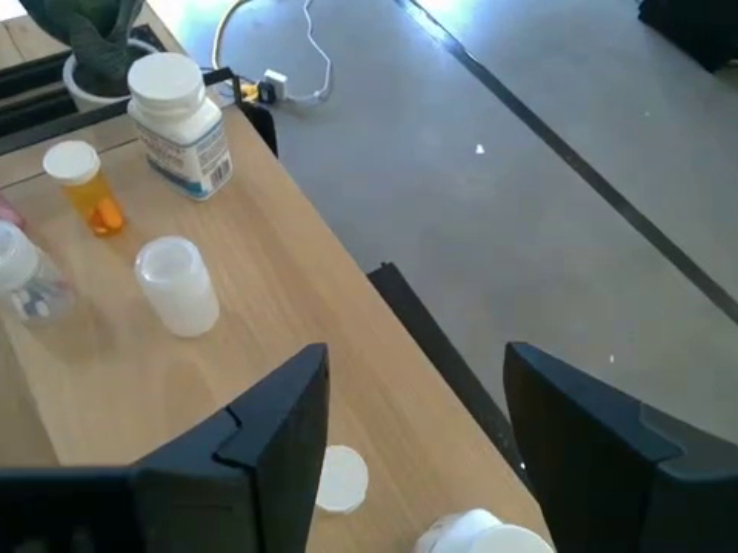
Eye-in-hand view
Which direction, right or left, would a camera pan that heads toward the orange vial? Left
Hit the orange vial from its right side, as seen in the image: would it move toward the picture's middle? No
